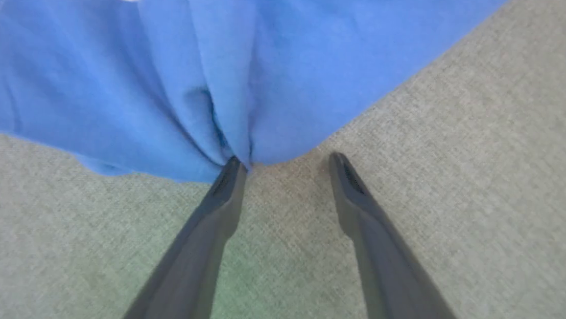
(1) What's the z-distance of the spot at pixel (105, 212) from the camera? Round it. Write numbers in words.
Solution: Eleven centimetres
(2) Estimate the camera's range to the spot at pixel (339, 93). Round it. Write numbers in words.
Solution: Ten centimetres
(3) the spot at pixel (222, 282) further than 5.5 centimetres from cam
Yes or no?
Solution: Yes
(4) The spot at pixel (512, 256) — depth? Round it. Write numbers in words.
Solution: Ten centimetres
(5) How far would I have to move to get from the spot at pixel (447, 215) to the spot at pixel (512, 256) in a straight line? Round it. Write numbers in words.
Solution: Three centimetres
(6) Could you estimate how far the spot at pixel (64, 314) is from the camera? Round it. Write numbers in words.
Solution: Eleven centimetres
(7) In this picture, how far from the camera is the spot at pixel (282, 305)? Round it. Write numbers in words.
Solution: Ten centimetres
